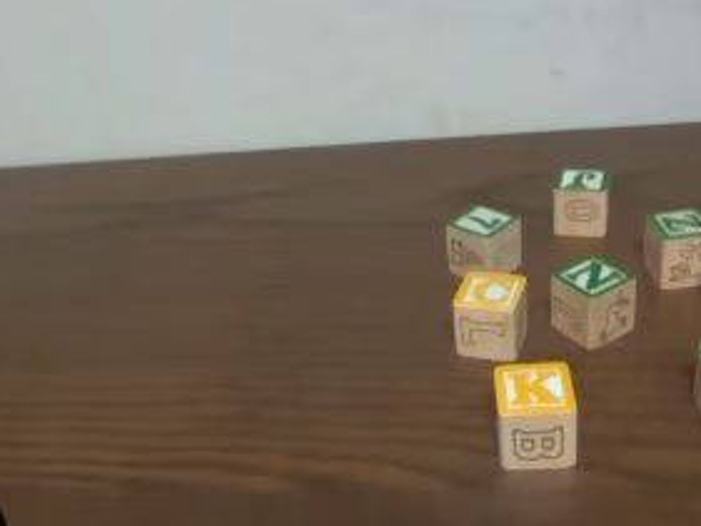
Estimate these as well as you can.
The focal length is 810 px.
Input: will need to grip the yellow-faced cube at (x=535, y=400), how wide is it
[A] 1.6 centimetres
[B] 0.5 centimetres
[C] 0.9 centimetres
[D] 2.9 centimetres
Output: D
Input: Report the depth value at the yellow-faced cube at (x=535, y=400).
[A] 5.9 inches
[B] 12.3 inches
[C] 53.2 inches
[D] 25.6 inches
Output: B
